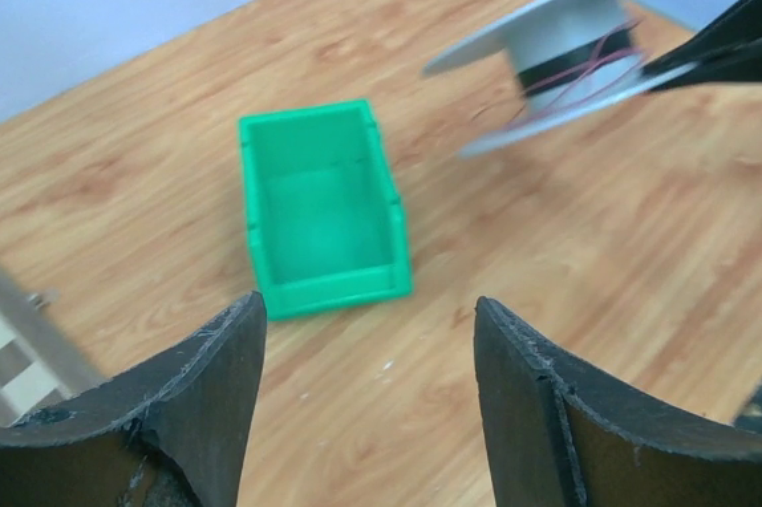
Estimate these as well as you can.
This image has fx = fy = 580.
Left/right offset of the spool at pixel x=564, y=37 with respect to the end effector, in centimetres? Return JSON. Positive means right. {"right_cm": 12}
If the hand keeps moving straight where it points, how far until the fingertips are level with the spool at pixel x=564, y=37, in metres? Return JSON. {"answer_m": 0.25}
